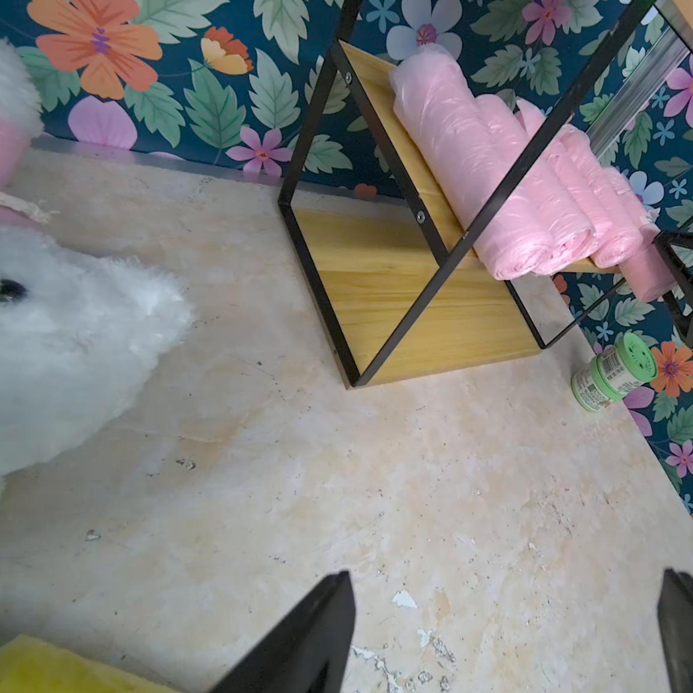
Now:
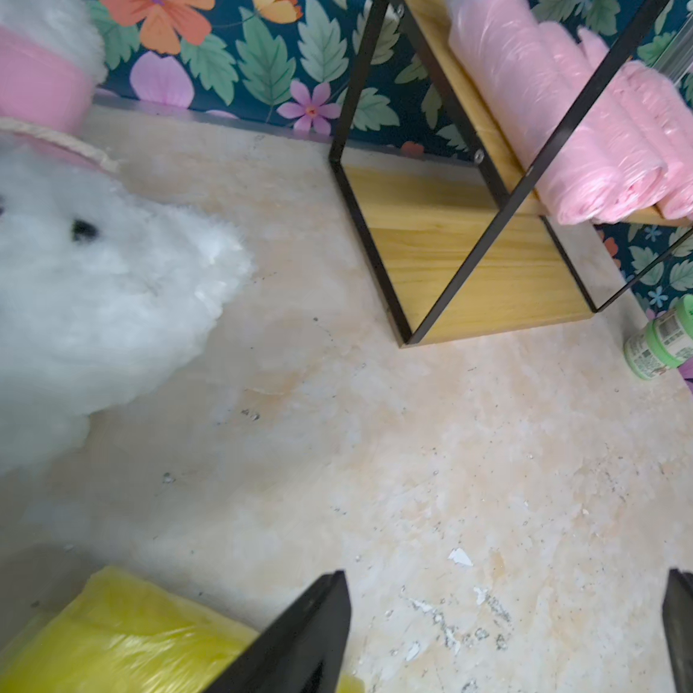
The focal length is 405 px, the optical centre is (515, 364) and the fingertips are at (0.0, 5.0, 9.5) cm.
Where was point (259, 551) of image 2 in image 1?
[190, 607]
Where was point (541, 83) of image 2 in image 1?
[477, 156]
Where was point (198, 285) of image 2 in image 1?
[133, 338]
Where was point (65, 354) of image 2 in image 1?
out of view
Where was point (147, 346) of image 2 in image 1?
[74, 403]
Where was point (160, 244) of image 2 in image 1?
[94, 300]
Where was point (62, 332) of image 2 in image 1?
out of view
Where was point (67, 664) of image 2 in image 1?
out of view
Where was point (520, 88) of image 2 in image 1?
[458, 159]
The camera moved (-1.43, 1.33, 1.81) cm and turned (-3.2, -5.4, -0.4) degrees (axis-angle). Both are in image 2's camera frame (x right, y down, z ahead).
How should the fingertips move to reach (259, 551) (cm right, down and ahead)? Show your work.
Same point in image 1: (190, 607)
Lens distortion: small, but non-square pixels can throw off triangulation
Estimated depth ≈ 24.3 cm
Right of the camera ≈ -15.3 cm
Down from the camera ≈ 10.5 cm
Offset = (right, down, depth) - fingertips = (-15.3, 10.5, 24.3) - (0.0, 5.0, 9.5) = (-15.3, 5.5, 14.8) cm
Is that point where the fingertips would close? no
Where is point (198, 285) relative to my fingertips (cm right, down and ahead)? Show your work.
Same point in image 1: (133, 338)
Lens distortion: small, but non-square pixels can throw off triangulation
Estimated depth ≈ 22.4 cm
Right of the camera ≈ -17.5 cm
Down from the camera ≈ -4.1 cm
Offset = (right, down, depth) - fingertips = (-17.5, -4.1, 22.4) - (0.0, 5.0, 9.5) = (-17.5, -9.1, 12.9) cm
Is that point where the fingertips would close? no
